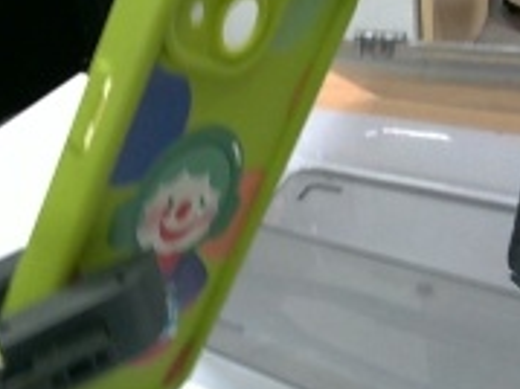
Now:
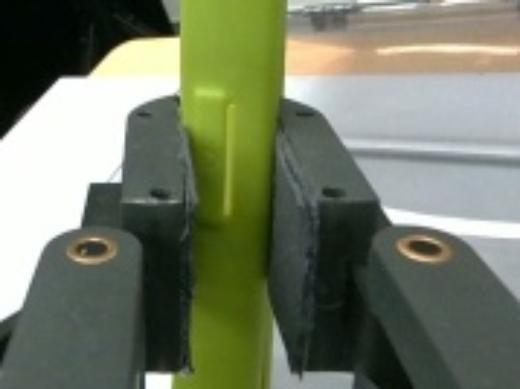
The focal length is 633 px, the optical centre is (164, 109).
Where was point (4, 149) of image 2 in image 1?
[15, 127]
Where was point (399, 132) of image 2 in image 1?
[417, 170]
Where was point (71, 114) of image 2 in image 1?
hidden
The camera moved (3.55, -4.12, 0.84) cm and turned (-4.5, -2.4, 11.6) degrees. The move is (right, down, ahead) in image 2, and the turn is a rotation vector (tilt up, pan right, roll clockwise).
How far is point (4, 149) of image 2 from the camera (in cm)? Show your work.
In image 1: (15, 127)
Lens distortion: small
Without the rotation = (15, 127) rotated by (4.5, 2.4, -11.6) degrees = (44, 104)
Parallax in y = 104 − 149 = -45 px
Pixels from centre = 104 − 109 = -5 px
Depth = (focal length × move down − pixels from centre × move ahead) / parallax = (633 × (-4.12) − (-5) × 0.84) / (-45) = (-2607.96 − (-4.2)) / (-45) = -2603.76 / (-45) = 57.9 cm
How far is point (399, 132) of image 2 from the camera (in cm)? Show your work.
In image 1: (417, 170)
Lens distortion: small
Without the rotation = (417, 170) rotated by (4.5, 2.4, -11.6) degrees = (450, 65)
Parallax in y = 65 − 132 = -67 px
Pixels from centre = 65 − 109 = -44 px
Depth = (focal length × move down − pixels from centre × move ahead) / parallax = (633 × (-4.12) − (-44) × 0.84) / (-67) = (-2607.96 − (-36.96)) / (-67) = -2571 / (-67) = 38.4 cm
